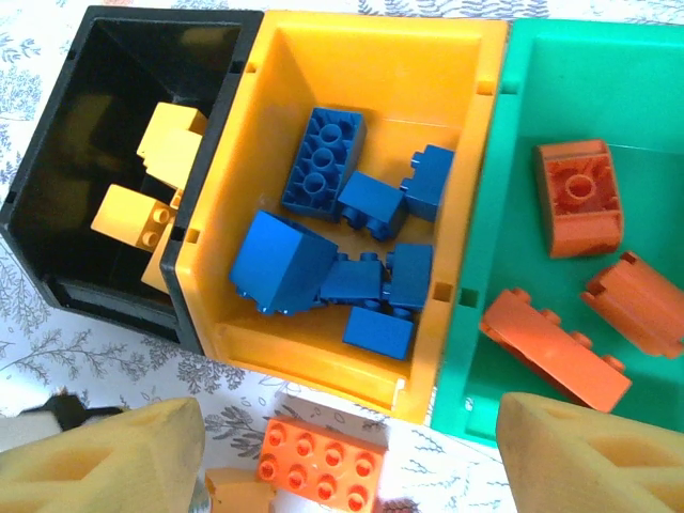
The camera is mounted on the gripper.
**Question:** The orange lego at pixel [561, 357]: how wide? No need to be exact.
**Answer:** ~2 cm

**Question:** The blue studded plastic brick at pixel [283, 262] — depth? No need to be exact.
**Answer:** ~19 cm

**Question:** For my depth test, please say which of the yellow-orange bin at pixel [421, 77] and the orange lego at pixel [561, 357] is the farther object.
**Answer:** the yellow-orange bin

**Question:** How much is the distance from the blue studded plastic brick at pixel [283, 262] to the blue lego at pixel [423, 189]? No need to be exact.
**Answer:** ~8 cm

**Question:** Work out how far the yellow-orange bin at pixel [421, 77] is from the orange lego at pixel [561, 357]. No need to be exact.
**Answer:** ~15 cm

